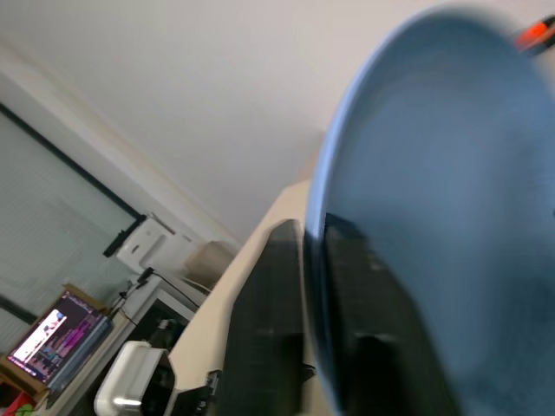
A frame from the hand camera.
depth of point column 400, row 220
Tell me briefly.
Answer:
5.1 inches or so.
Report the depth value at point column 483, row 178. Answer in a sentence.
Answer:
The camera is 6.5 inches from point column 483, row 178.
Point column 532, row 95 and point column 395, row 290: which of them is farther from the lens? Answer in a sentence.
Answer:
Point column 532, row 95 is further.
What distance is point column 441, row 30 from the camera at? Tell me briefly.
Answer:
About 4.8 inches.
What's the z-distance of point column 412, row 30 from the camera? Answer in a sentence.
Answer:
The depth is 4.3 inches.
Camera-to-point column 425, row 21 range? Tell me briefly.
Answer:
Around 4.4 inches.
